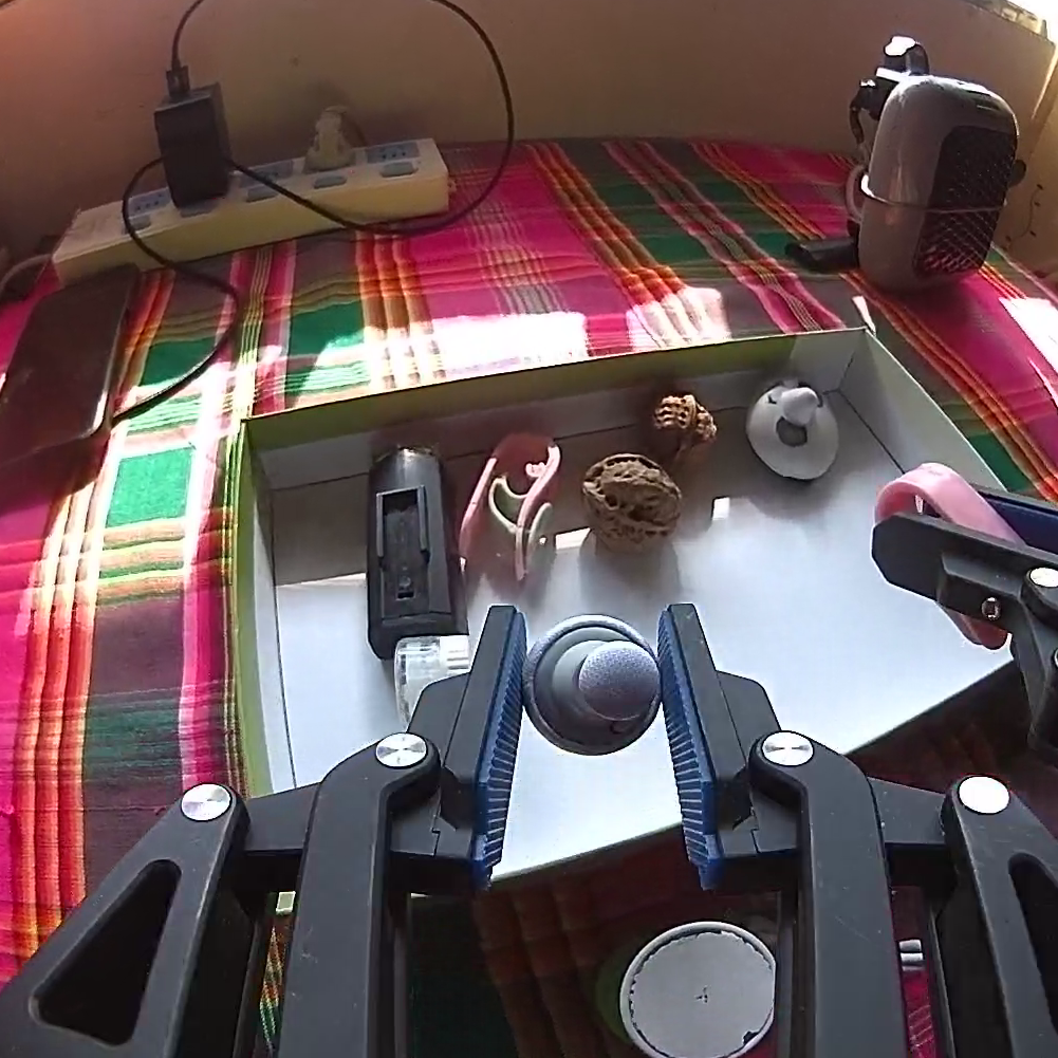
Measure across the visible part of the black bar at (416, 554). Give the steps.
True size: about 2.3 cm
Opposite edges: (366, 555), (448, 554)
Apparent size = sqrt((448 - 366)^2 + (555 - 554)^2) = 82 px
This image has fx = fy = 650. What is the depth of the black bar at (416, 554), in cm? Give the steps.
Depth = focal length * true size / apparent size = 650 * 2.3 / 82 = 18.2 cm
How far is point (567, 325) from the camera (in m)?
0.295
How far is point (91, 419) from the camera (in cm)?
20.9
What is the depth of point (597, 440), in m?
0.239
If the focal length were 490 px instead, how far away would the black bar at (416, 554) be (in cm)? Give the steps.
Depth = focal length * true size / apparent size = 490 * 2.3 / 82 = 13.7 cm
